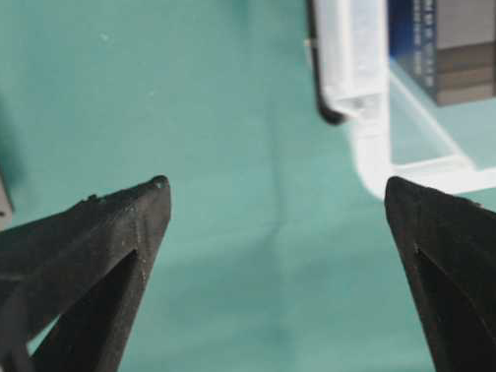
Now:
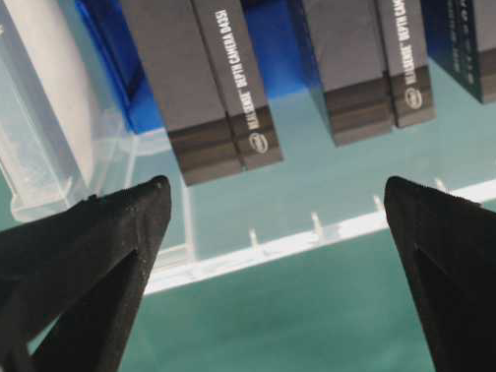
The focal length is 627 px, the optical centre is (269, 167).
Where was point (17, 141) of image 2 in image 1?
[362, 27]
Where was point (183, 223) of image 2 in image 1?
[441, 139]
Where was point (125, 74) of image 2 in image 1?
hidden
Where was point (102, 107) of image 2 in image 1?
hidden
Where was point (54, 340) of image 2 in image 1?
on the gripper
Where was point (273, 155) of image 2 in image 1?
out of view
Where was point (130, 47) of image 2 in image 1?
out of view
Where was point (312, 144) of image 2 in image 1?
out of view
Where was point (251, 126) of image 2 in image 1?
out of view
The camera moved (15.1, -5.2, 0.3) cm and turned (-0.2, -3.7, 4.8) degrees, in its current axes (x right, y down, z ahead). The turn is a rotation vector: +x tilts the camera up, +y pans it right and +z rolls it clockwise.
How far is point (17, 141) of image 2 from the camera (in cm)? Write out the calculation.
Same point in image 1: (362, 27)
Lens distortion: small
Without the rotation = (362, 27) rotated by (0.2, 3.7, -4.8) degrees = (392, 14)
Parallax in x = 392 − 17 = 375 px
Pixels from centre = 392 − 269 = 123 px
Depth = (focal length × move right − pixels from centre × move ahead) / parallax = (627 × 15.1 − 123 × 0.3) / 375 = (9467.7 − 36.9) / 375 = 9430.8 / 375 = 25.1 cm
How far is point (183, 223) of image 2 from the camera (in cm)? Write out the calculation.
Same point in image 1: (441, 139)
Lens distortion: small
Without the rotation = (441, 139) rotated by (0.2, 3.7, -4.8) degrees = (482, 120)
Parallax in x = 482 − 183 = 299 px
Pixels from centre = 482 − 269 = 213 px
Depth = (focal length × move right − pixels from centre × move ahead) / parallax = (627 × 15.1 − 213 × 0.3) / 299 = (9467.7 − 63.9) / 299 = 9403.8 / 299 = 31.5 cm
